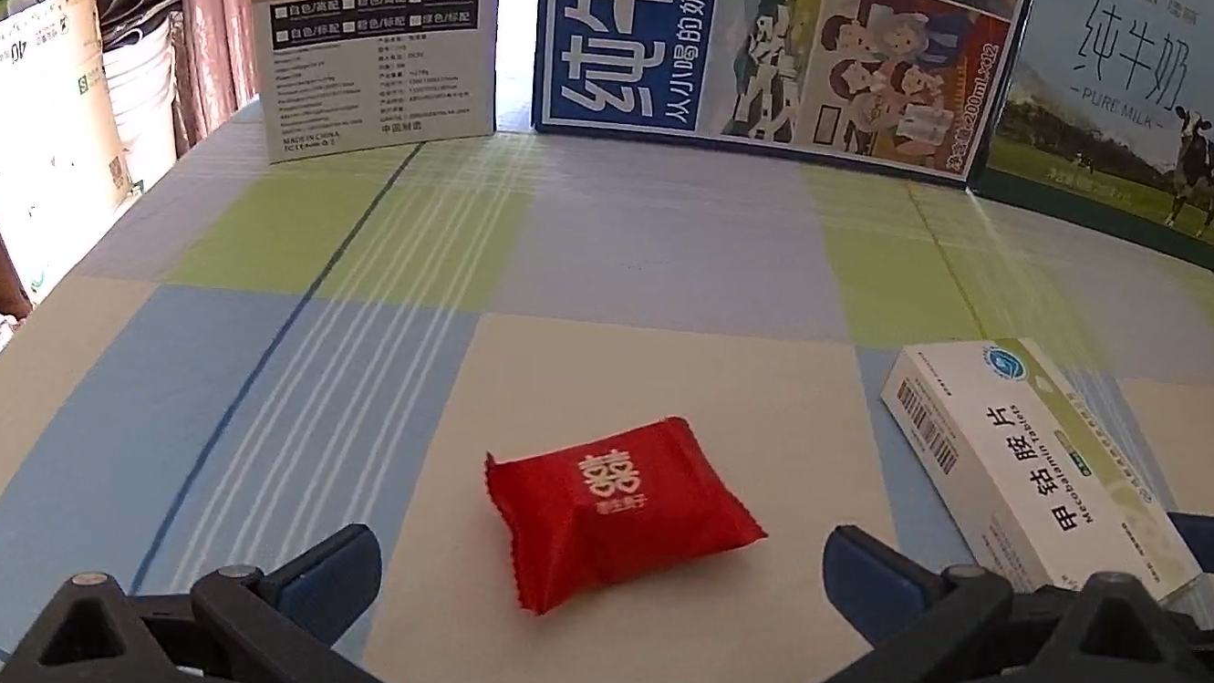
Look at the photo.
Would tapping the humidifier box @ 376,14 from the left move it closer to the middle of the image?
yes
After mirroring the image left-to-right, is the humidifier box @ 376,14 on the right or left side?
right
